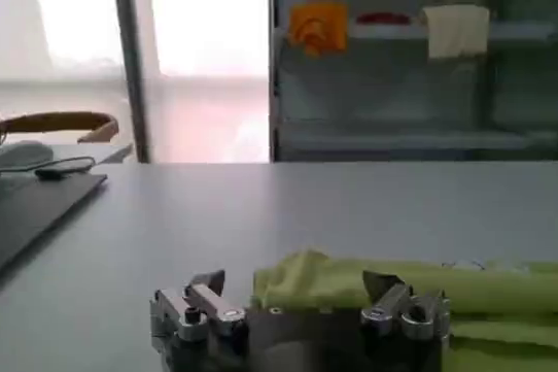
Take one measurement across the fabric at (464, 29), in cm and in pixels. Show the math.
Real span ~ 19.5 cm
Edges: (428, 33), (488, 28)
Apparent span = sqrt((488 - 428)**2 + (33 - 28)**2) = 60 px
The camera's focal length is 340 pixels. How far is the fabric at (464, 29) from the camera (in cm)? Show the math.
Depth = focal length * real span / apparent span = 340 * 19.5 / 60 = 110.5 cm
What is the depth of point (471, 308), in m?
0.250
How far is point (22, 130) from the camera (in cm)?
161.8
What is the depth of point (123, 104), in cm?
175.2
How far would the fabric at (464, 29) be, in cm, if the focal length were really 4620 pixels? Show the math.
Depth = focal length * real span / apparent span = 4620 * 19.5 / 60 = 1501.5 cm
